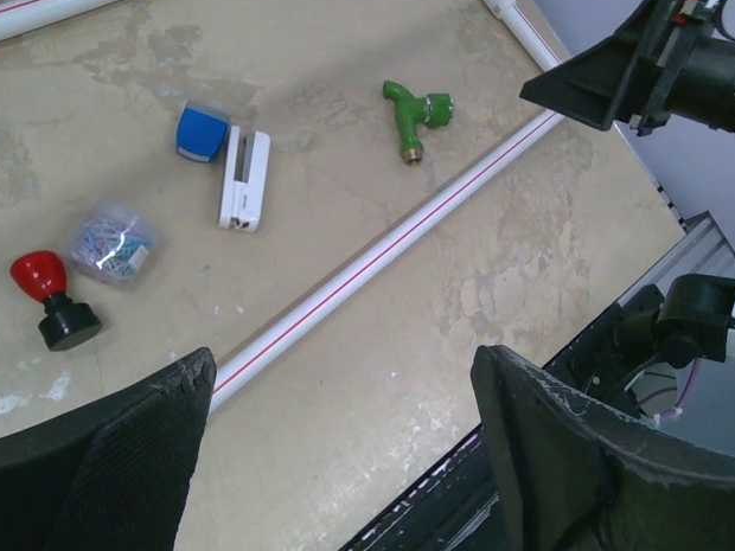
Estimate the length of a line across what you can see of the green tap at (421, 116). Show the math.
True span ~ 7.1 cm
Endpoints: (396, 124), (453, 107)
Apparent span = sqrt((453 - 396)**2 + (124 - 107)**2) = 59 px
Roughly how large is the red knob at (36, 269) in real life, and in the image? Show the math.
True span ~ 3.6 cm
Endpoints: (29, 252), (48, 296)
Apparent span = sqrt((48 - 29)**2 + (296 - 252)**2) = 48 px
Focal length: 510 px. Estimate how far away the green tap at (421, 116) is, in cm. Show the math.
Depth = focal length * true span / apparent span = 510 * 7.1 / 59 = 61.4 cm
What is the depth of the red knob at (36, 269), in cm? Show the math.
Depth = focal length * true span / apparent span = 510 * 3.6 / 48 = 38.2 cm
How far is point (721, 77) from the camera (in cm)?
32.0
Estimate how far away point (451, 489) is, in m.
0.501
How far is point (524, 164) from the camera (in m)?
0.670
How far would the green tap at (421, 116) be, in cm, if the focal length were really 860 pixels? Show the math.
Depth = focal length * true span / apparent span = 860 * 7.1 / 59 = 103.5 cm
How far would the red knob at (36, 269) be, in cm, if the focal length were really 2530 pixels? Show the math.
Depth = focal length * true span / apparent span = 2530 * 3.6 / 48 = 189.8 cm
